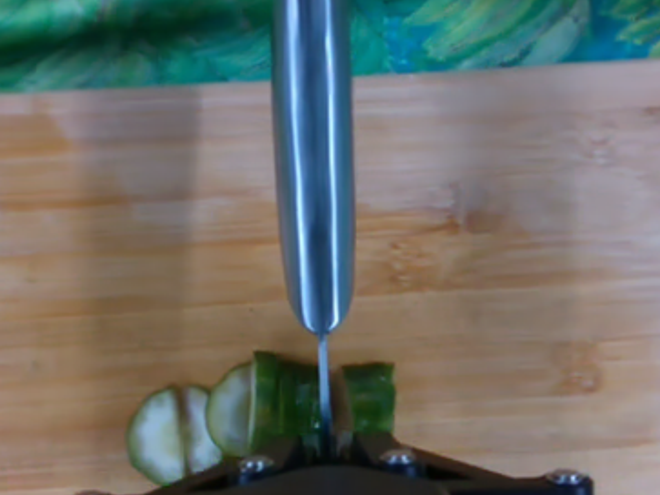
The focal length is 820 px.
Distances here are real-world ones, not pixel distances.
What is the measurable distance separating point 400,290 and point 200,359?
0.076 m

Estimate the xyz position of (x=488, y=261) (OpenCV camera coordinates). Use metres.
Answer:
(0.057, 0.005, 0.293)

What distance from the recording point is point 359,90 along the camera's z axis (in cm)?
29.1

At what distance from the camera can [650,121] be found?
291mm

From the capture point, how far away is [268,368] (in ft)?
0.945

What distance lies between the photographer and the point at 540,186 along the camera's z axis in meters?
0.292

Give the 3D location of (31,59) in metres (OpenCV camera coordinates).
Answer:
(-0.108, -0.068, 0.297)

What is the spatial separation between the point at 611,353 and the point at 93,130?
0.201m

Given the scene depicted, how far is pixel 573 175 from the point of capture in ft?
0.957

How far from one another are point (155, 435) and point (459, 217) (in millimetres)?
132

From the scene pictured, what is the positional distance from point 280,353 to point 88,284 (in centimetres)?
7.3

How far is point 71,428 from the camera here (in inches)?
11.65

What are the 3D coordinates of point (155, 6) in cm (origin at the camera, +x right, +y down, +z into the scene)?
(-6.0, -8.3, 28.1)

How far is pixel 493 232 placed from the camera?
0.959 feet

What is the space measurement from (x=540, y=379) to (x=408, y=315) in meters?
0.053

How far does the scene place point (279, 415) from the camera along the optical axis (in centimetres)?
28.2

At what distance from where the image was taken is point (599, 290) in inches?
11.55

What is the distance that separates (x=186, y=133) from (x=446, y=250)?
0.101 m
